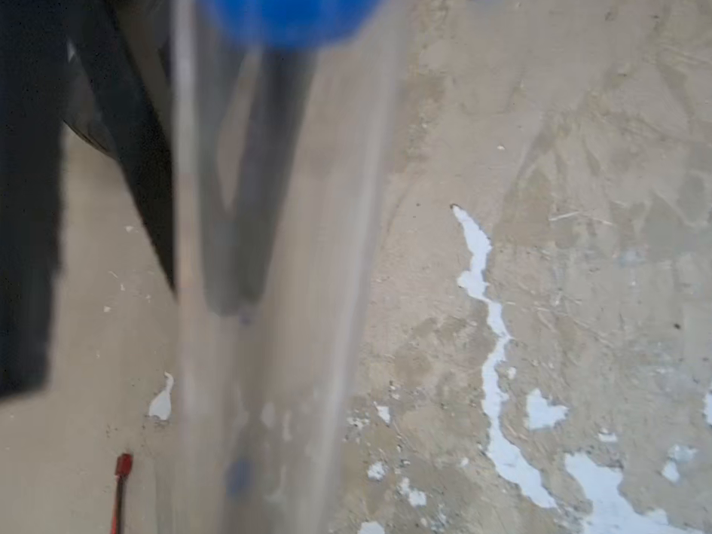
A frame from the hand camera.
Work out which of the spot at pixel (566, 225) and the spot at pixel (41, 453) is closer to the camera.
In the comparison between the spot at pixel (566, 225) and the spot at pixel (41, 453), the closer to the camera is the spot at pixel (566, 225).
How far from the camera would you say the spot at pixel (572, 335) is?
The scene depth at the spot at pixel (572, 335) is 24.9 centimeters.
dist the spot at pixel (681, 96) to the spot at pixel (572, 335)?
The spot at pixel (681, 96) and the spot at pixel (572, 335) sit about 11.6 centimeters from each other.
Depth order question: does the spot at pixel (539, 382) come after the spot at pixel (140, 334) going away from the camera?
No.
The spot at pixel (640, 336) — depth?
From the viewpoint of this photo, the spot at pixel (640, 336) is 24.0 centimeters away.
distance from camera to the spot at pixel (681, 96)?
Measured from the camera, the spot at pixel (681, 96) is 27.4 centimeters away.
